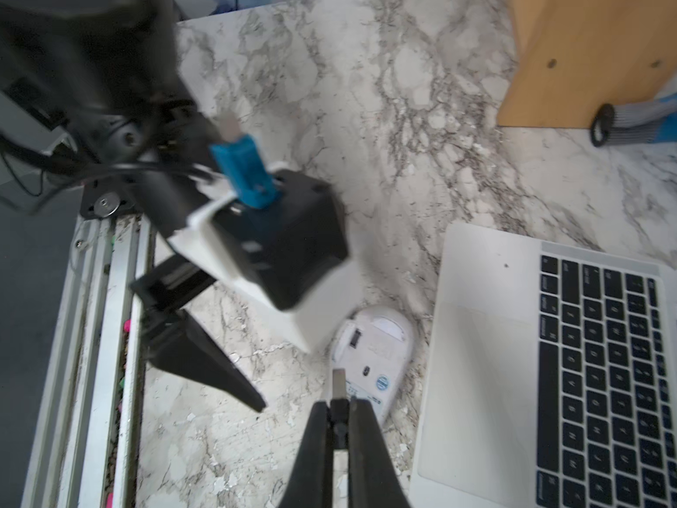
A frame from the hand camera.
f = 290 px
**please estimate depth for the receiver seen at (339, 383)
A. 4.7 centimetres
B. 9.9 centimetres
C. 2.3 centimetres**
B

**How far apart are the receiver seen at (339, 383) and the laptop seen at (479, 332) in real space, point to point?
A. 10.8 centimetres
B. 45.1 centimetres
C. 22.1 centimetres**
C

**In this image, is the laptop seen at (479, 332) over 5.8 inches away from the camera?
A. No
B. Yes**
B

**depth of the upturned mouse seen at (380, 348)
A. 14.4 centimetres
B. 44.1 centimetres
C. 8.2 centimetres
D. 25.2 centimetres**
D

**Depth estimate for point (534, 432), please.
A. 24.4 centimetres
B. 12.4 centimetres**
A

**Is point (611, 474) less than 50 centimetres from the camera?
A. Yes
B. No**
A

